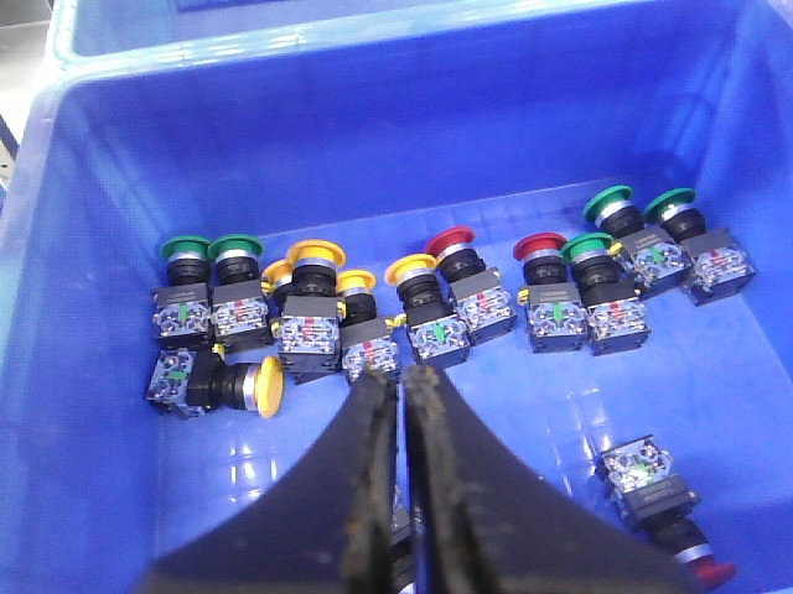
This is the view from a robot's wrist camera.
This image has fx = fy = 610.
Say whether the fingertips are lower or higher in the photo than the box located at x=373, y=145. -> Lower
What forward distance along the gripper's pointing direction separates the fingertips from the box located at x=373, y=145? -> Around 12.2 in
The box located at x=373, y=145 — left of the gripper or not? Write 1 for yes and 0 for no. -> 1
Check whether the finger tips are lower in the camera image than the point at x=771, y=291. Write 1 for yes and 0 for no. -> 1
